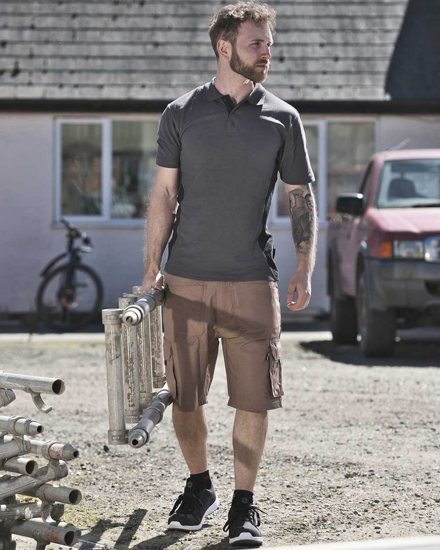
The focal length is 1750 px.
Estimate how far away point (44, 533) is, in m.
6.28
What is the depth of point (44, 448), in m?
6.50
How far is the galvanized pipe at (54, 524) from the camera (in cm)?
639.2
